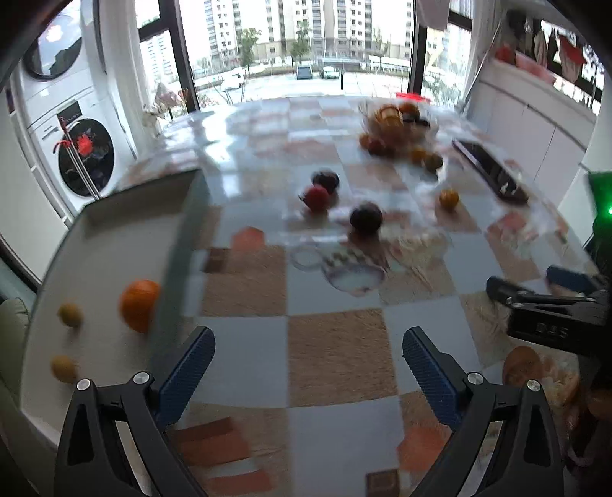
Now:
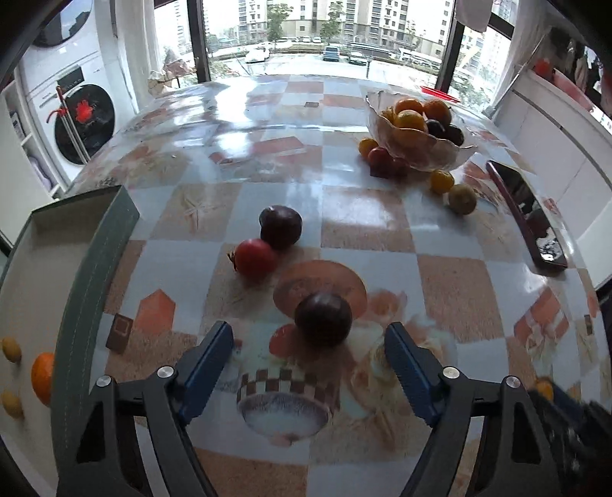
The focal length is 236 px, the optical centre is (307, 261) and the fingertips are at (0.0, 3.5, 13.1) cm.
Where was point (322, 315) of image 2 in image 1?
[366, 213]
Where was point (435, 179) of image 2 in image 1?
[414, 153]
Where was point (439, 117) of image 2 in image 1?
[411, 114]
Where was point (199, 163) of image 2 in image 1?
[246, 160]
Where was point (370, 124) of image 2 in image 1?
[364, 125]
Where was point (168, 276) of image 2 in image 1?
[252, 219]
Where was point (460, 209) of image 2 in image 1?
[432, 166]
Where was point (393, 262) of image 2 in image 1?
[397, 197]
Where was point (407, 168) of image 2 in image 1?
[394, 149]
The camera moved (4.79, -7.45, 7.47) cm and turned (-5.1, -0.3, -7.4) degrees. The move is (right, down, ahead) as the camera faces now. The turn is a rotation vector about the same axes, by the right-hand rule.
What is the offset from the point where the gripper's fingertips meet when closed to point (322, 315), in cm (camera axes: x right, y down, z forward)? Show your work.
In image 1: (366, 213)
Lens distortion: small
Corrected for the turn = (366, 213) rotated by (5.1, 0.3, 7.4) degrees = (376, 199)
Disparity in y = 199 - 315 = -116 px
Pixels from centre = 199 - 261 = -62 px
Depth = (focal length * move down - pixels from centre * move ahead) / disparity = (236 * (-7.45) - (-62) * 7.47) / (-116) = (-1758.2 - (-463.14)) / (-116) = -1295.06 / (-116) = 11.2 cm
Right of the camera = (x - centre x) * depth / focal length = (322 - 307) * 11.2 / 236 = 0.7 cm
Down from the camera = (y - centre y) * depth / focal length = (315 - 261) * 11.2 / 236 = 2.6 cm
From the fingertips = (right, down, depth) - fingertips = (0.7, 2.6, 11.2) - (0.0, 3.5, 13.1) = (0.7, -0.9, -1.9) cm
If I closed now, would that point be between the fingertips? maybe
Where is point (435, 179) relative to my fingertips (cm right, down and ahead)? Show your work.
In image 1: (414, 153)
Lens distortion: too large to triangulate
Depth: about 17.7 cm
Right of the camera: about 11.3 cm
Down from the camera: about -7.2 cm
From the fingertips = (right, down, depth) - fingertips = (11.3, -7.2, 17.7) - (0.0, 3.5, 13.1) = (11.3, -10.7, 4.6) cm
If I closed now, would that point be between the fingertips? no
